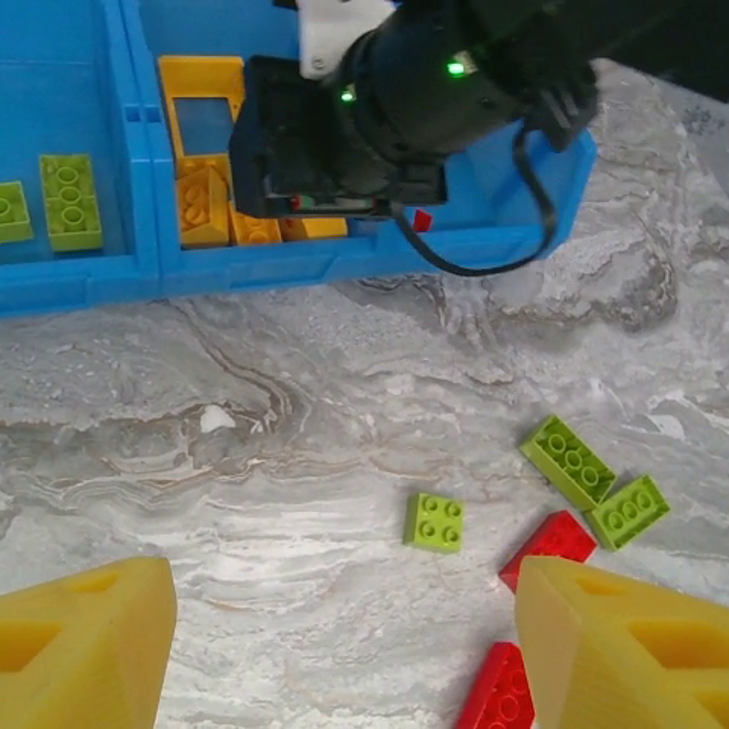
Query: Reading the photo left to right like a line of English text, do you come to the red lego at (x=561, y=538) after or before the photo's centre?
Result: after
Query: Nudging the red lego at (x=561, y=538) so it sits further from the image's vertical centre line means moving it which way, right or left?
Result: right
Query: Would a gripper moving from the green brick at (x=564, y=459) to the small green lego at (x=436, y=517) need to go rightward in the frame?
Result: no
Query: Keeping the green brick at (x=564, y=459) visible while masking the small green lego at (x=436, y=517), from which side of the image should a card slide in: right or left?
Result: left
